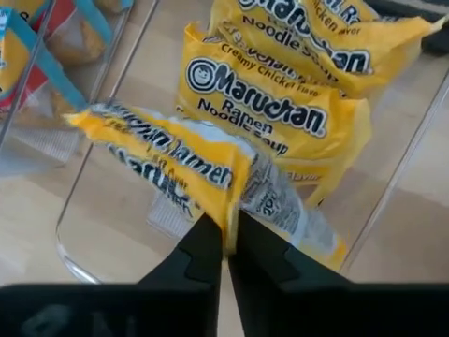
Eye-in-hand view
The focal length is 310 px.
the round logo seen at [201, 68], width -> 1.8 centimetres.
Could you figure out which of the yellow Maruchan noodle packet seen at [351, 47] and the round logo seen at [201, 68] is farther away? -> The round logo.
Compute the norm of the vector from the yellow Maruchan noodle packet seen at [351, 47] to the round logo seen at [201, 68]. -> 8.2 centimetres.
